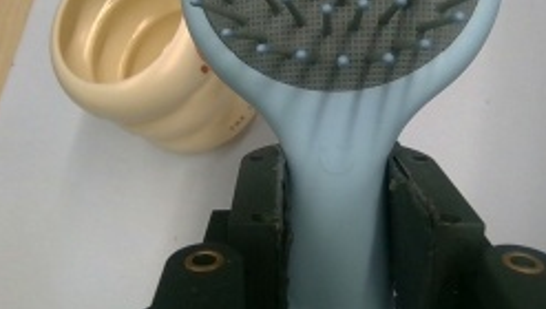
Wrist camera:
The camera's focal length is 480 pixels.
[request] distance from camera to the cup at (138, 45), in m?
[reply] Approx. 0.309 m
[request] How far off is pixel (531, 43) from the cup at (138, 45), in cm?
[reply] Approx. 24.2 cm
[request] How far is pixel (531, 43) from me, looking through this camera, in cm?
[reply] Approx. 28.0 cm
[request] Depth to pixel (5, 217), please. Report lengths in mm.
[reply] Approx. 371 mm
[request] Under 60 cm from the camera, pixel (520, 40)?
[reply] Yes
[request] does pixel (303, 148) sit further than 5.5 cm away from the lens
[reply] Yes
